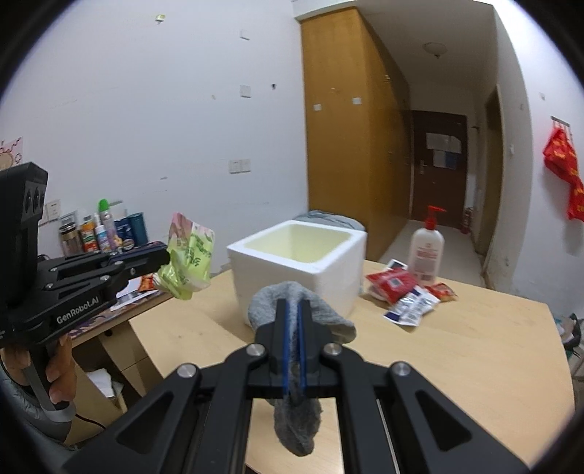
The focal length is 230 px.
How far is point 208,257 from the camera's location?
0.584 ft

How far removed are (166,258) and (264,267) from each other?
0.159m

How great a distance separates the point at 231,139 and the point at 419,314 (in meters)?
1.334

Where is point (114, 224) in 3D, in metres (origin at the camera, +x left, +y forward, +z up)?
(0.781, 0.752, 0.105)

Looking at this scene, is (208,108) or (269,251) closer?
(269,251)

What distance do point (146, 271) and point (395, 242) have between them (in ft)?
9.817

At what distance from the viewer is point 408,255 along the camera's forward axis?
2.366m

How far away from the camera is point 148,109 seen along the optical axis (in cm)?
77.8

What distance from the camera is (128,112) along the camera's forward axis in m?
0.703

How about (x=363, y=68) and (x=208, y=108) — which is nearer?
(x=208, y=108)

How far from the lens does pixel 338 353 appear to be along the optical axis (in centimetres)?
7.6

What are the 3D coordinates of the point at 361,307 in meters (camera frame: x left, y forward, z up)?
(-0.145, 0.441, -0.125)

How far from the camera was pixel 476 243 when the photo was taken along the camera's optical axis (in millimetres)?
2326

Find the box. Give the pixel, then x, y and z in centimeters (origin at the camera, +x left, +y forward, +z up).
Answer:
(310, 270), at (-2.2, 26.8, -2.6)

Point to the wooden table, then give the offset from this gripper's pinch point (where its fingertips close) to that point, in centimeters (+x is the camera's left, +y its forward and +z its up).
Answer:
[456, 350], offset (-29.1, 15.8, -14.5)

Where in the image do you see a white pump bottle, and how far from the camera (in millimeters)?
[425, 255], 456 millimeters

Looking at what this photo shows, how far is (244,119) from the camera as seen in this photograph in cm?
126.6

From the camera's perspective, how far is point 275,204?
169.2 centimetres

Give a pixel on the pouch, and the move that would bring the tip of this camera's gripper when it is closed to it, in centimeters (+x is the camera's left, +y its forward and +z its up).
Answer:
(190, 255), offset (8.1, 3.4, 3.1)

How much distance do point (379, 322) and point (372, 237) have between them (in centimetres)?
163.2

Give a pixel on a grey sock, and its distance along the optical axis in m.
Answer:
(292,423), 0.080 m

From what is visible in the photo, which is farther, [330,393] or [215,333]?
[215,333]
